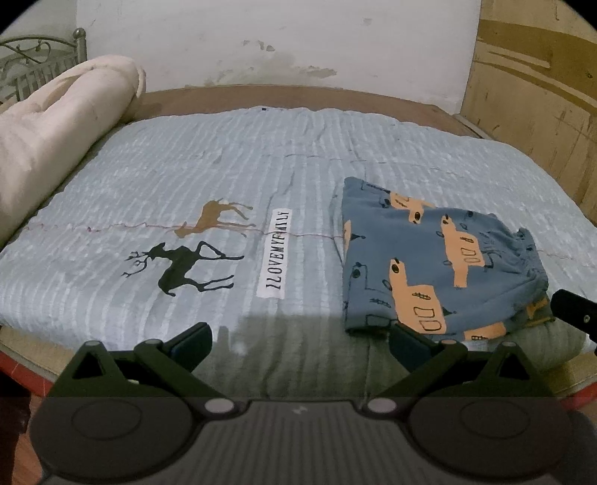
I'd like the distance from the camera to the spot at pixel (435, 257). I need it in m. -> 0.224
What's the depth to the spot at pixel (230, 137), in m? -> 0.478
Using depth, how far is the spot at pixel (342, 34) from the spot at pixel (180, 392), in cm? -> 150.1
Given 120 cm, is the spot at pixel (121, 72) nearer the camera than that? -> yep
